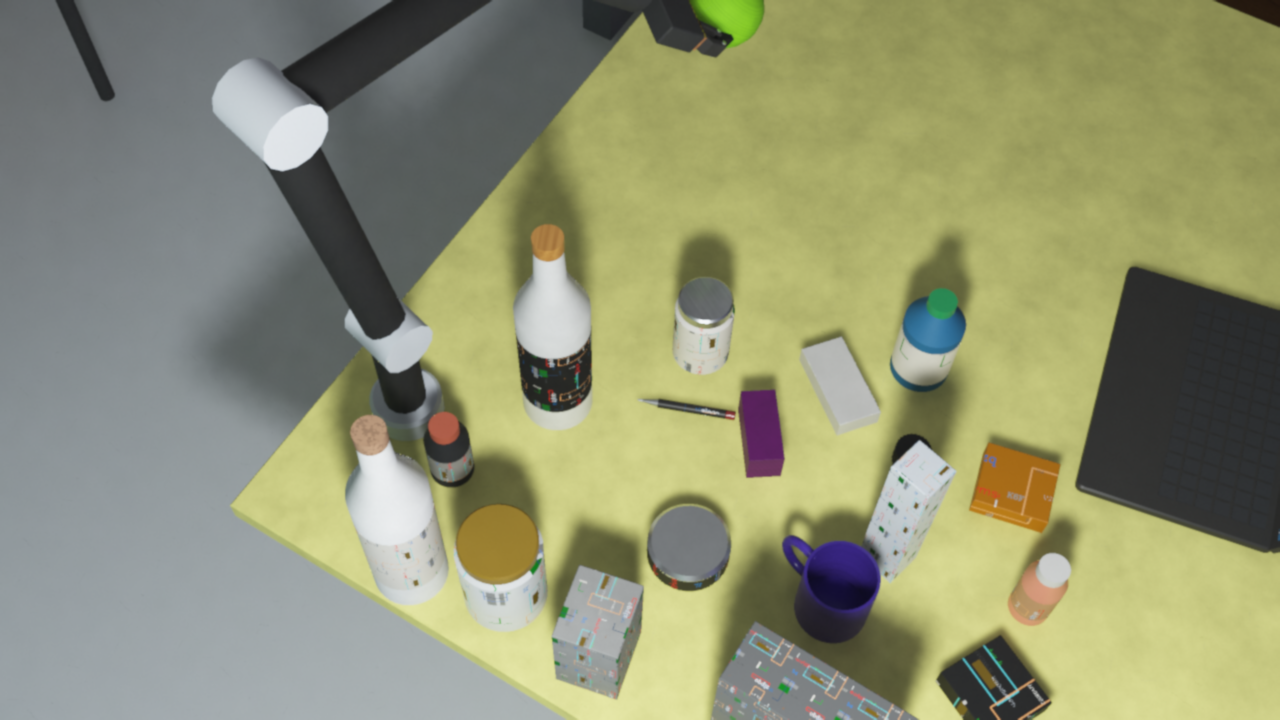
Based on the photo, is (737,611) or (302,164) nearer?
(302,164)

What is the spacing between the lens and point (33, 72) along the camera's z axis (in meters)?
2.671

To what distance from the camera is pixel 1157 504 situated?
149.0cm

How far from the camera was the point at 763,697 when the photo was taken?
1173 millimetres

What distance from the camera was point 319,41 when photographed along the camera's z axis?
2724 mm

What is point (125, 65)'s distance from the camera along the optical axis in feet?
8.806

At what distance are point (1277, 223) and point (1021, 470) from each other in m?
0.499

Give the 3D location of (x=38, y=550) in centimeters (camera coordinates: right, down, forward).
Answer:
(-92.0, 29.1, 218.0)

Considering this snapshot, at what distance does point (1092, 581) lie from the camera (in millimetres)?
1458

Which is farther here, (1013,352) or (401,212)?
(401,212)

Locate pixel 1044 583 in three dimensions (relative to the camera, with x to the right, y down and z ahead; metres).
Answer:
(0.386, 0.213, 1.360)

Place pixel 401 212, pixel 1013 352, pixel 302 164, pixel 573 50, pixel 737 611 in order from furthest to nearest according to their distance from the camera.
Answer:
pixel 573 50
pixel 401 212
pixel 1013 352
pixel 737 611
pixel 302 164

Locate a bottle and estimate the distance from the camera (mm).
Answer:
[553,337], 1375 mm

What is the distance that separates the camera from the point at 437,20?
1170mm

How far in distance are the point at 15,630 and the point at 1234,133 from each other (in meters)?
1.831

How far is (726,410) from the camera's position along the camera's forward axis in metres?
1.543

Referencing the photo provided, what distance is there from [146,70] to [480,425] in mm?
1501

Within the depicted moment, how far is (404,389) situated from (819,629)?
19.00 inches
